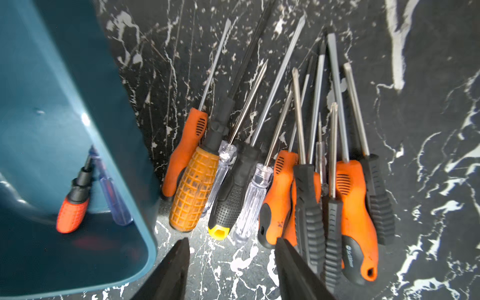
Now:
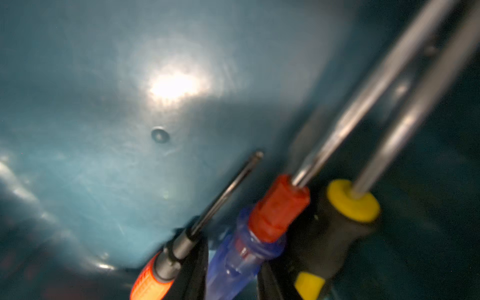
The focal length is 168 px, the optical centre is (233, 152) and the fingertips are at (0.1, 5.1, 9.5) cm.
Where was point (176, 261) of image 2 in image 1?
[81, 188]
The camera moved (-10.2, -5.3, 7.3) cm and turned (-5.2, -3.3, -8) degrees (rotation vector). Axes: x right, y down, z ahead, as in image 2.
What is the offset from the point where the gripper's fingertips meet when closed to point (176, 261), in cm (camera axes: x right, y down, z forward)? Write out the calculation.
In image 1: (81, 188)
Lens distortion: small
With the camera's turn undone = (81, 188) rotated by (5.2, 3.3, 8) degrees = (97, 152)
Parallax in y = 152 − 261 = -109 px
Pixels from centre = 152 − 152 = 0 px
Depth = (focal length × move down − pixels from centre × move ahead) ÷ parallax = (168 × (-5.3) − 0 × 7.3) ÷ (-109) = (-890.4 − 0) ÷ (-109) = -890.4 ÷ (-109) = 8.2 cm
Right of the camera ≈ -2.8 cm
Down from the camera ≈ 5.0 cm
From the fingertips = (right, down, depth) − fingertips = (-2.8, 5.0, 8.2) − (0.1, 5.1, 9.5) = (-2.9, -0.1, -1.3) cm
Between the fingers? maybe
